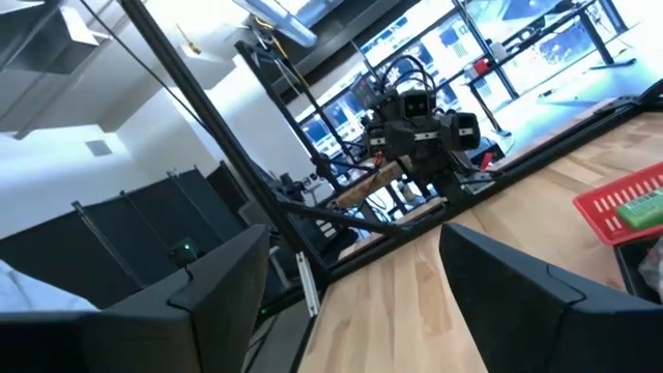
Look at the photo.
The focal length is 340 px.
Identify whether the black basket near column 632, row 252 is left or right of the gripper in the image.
right
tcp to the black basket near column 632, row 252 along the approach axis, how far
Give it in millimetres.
161 millimetres
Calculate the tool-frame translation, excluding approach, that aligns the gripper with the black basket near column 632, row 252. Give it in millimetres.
256 millimetres to the right / 104 millimetres down
